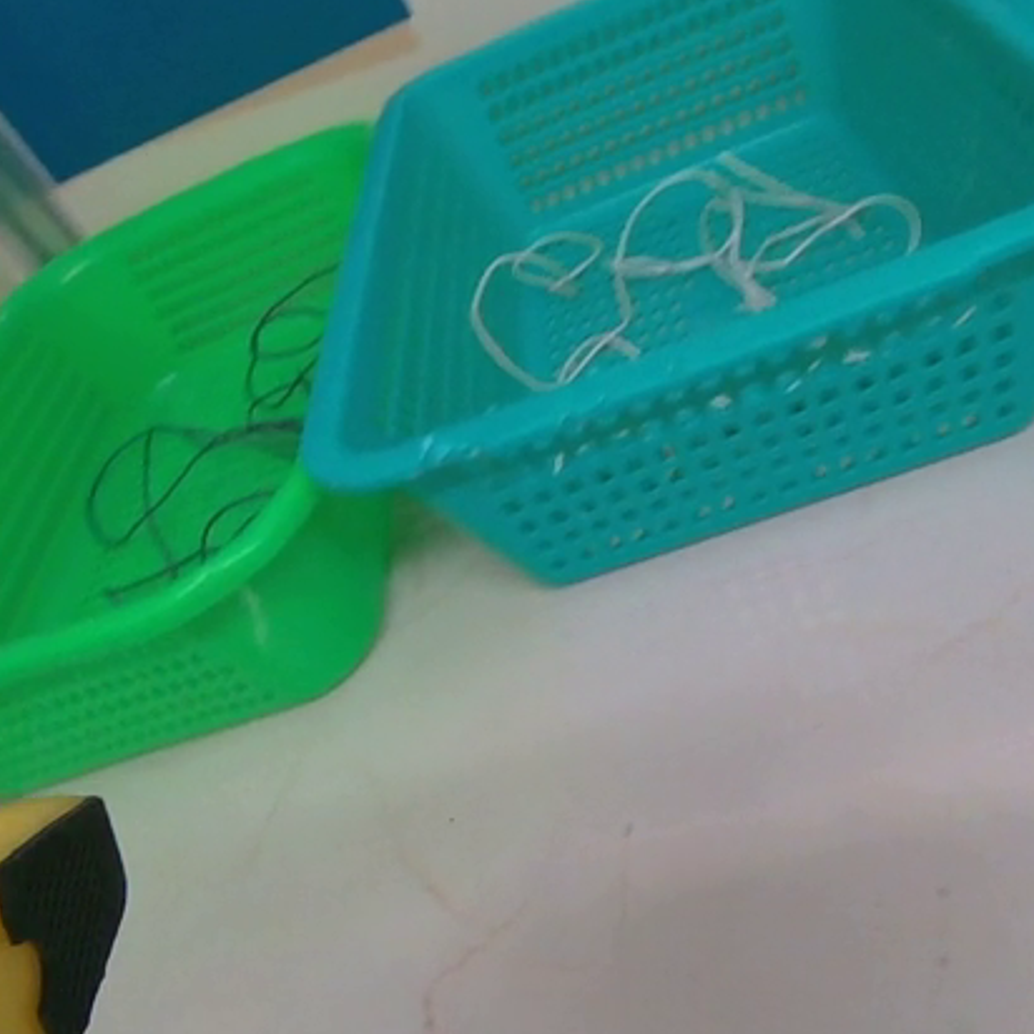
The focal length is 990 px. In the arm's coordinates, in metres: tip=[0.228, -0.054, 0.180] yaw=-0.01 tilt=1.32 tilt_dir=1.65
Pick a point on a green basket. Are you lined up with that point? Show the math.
Green basket: at (74, 688)
Spot straight below the gripper: below the image
Gap right in the image ≈ -0.232 m
Gap up in the image ≈ 0.157 m
Image right, in the arm's axes = (cos(yaw), sin(yaw)) = (cos(-0.01), sin(-0.01)) = (1.000, -0.010)
Image up, in the arm's axes = (-sin(yaw), cos(yaw)) = (0.010, 1.000)
Move = gap right × image right + gap up × image up = -0.232 × (1.000, -0.010) + 0.157 × (0.010, 1.000) = (-0.230, 0.159) m
Goal = tip + move = (0.228, -0.054) + (-0.230, 0.159) = (-0.002, 0.105) m
Distance to move = √((-0.230)² + 0.159²) = 0.280 m
Lined up (within 0.02 m)? 0.280 ≥ 0.02, so no
